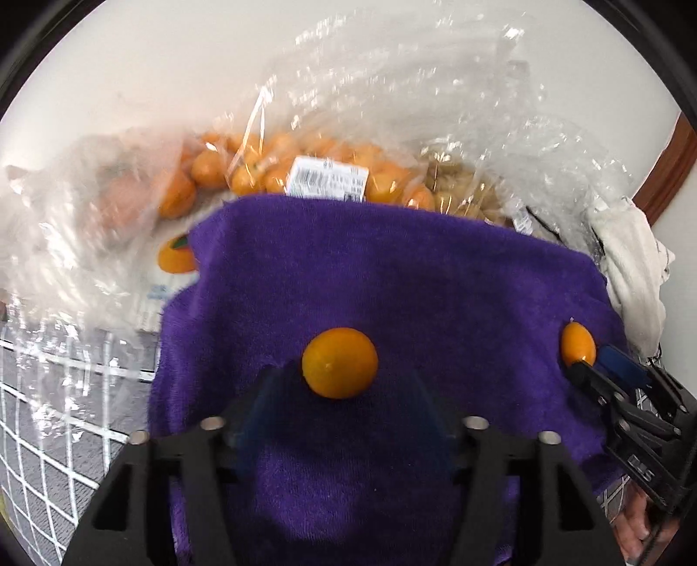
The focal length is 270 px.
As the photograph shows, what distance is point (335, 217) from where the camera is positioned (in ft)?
0.502

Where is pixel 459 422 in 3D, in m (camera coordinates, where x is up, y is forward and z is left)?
(-0.038, 0.074, -0.037)

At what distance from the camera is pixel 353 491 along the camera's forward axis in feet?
0.354

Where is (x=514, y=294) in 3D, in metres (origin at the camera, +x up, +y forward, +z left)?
(0.007, 0.181, -0.135)

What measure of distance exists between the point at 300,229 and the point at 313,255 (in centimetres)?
1.7

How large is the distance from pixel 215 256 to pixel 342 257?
0.075m

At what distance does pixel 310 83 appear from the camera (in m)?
0.157

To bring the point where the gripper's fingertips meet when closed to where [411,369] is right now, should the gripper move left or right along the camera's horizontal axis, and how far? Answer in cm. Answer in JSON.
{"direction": "right", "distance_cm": 3.8}

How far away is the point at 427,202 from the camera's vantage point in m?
0.196

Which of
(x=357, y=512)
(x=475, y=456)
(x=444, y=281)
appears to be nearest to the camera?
(x=475, y=456)

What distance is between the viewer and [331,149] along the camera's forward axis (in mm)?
185

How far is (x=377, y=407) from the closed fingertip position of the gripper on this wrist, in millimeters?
26

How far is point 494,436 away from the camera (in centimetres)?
6.5

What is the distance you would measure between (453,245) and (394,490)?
157 millimetres

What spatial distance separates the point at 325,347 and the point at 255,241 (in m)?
0.073

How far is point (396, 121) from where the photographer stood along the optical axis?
0.620 feet

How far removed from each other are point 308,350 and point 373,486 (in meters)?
0.076

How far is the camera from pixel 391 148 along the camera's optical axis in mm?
199

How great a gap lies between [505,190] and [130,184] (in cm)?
29.6

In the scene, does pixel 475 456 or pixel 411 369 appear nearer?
pixel 475 456

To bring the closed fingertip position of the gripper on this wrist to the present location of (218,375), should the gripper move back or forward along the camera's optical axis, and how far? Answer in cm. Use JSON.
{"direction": "back", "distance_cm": 2.3}

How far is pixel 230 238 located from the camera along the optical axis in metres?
0.132

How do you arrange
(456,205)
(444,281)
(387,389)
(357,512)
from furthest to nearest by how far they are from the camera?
(456,205) → (444,281) → (387,389) → (357,512)

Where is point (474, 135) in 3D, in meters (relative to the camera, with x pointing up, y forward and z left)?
(0.157, 0.194, -0.122)

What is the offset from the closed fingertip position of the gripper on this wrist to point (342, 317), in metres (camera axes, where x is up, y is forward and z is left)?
(0.026, 0.020, 0.001)

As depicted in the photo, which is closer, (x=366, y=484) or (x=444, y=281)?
(x=366, y=484)

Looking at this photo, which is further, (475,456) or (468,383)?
(468,383)
